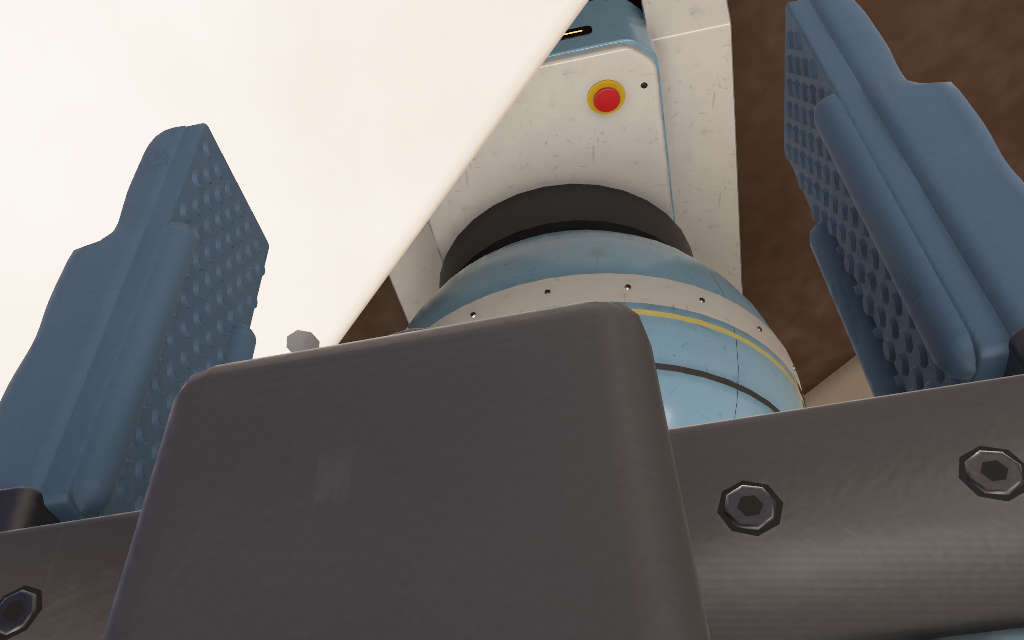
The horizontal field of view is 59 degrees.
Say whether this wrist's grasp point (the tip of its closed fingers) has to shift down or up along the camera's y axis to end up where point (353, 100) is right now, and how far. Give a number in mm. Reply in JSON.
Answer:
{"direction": "up", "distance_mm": 91}

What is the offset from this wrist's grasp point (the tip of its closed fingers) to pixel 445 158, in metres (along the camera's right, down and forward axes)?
(-0.038, -0.064, 0.379)

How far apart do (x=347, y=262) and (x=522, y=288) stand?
39.3 centimetres

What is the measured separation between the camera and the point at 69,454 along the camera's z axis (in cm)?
10.2

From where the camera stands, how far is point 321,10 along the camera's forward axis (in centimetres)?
46.8

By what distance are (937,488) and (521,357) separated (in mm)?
35

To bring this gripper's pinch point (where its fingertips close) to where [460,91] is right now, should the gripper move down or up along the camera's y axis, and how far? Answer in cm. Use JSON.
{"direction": "up", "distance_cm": 9.6}

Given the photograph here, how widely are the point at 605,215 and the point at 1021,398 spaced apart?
1.109 metres

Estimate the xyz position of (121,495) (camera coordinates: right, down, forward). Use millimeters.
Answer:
(-47, 21, 108)

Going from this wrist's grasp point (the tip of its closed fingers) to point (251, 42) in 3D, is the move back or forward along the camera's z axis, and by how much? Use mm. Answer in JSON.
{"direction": "forward", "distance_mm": 324}

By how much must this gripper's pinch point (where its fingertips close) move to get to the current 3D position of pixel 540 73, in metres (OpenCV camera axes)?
(0.036, -0.268, 0.942)

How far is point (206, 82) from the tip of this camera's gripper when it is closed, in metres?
0.389

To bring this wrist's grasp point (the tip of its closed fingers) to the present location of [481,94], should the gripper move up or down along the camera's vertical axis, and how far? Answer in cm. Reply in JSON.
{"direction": "up", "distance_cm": 9.4}

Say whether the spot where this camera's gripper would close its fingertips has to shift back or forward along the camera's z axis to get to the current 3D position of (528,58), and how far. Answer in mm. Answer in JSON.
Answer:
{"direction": "forward", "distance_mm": 337}

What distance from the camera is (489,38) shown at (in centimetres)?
48.2

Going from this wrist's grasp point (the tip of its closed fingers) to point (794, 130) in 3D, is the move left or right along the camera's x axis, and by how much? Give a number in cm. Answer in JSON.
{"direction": "right", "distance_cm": 4.7}

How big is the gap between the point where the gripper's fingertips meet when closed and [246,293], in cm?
5.2

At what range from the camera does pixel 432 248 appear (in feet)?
4.496

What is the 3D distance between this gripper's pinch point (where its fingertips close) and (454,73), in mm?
357

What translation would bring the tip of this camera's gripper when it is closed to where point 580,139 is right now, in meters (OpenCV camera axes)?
(0.090, -0.201, 1.010)
